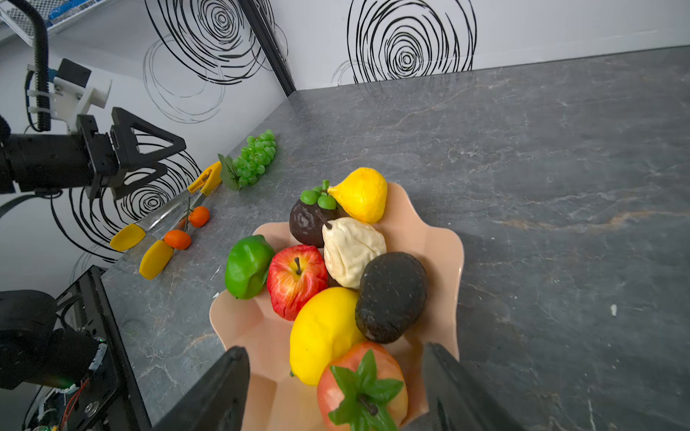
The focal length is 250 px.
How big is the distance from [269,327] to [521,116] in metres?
0.43

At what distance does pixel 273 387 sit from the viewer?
22.6 centimetres

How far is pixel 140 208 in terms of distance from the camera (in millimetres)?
619

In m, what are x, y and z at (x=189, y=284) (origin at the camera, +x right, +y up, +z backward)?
(-0.261, -0.108, -0.407)

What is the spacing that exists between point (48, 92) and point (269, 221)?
0.30 metres

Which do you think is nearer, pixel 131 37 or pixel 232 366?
pixel 232 366

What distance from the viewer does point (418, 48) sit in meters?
0.57

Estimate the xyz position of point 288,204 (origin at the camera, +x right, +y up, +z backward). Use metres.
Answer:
(-0.103, 0.018, -0.444)

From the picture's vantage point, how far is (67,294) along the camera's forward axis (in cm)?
52.6

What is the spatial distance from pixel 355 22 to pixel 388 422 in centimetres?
72.6

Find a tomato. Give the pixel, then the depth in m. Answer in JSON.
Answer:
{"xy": [362, 390], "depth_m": 0.148}

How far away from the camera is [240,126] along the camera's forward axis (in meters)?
0.77

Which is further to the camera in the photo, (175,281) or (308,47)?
(308,47)

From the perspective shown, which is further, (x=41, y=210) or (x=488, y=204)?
(x=41, y=210)

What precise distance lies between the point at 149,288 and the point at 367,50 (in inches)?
27.34

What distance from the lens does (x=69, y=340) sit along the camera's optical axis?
1.081 feet

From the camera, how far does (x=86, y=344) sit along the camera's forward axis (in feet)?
1.13

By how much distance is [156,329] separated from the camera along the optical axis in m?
0.37
